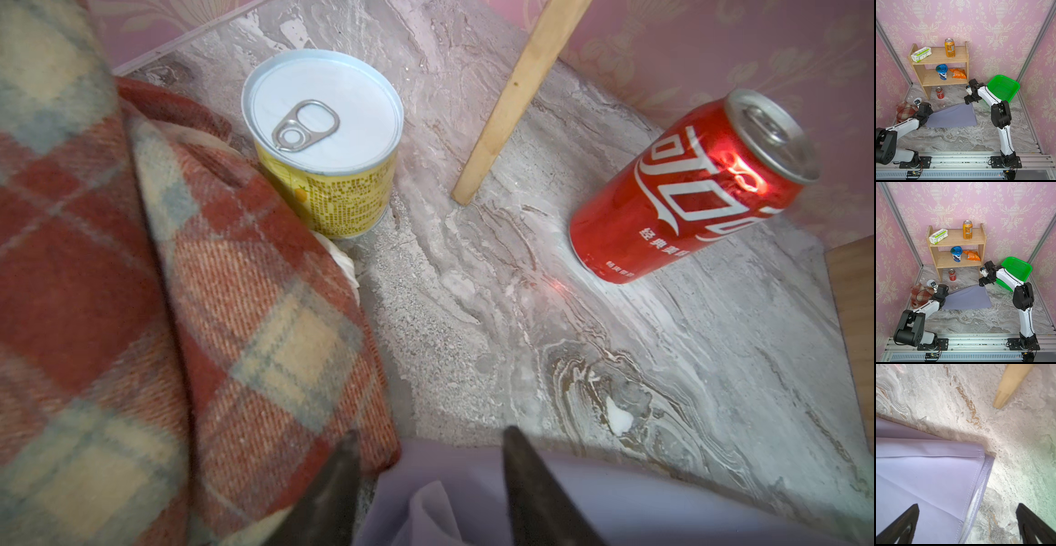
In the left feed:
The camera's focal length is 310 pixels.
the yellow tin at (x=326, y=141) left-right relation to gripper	left
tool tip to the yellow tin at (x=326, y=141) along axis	0.092 m
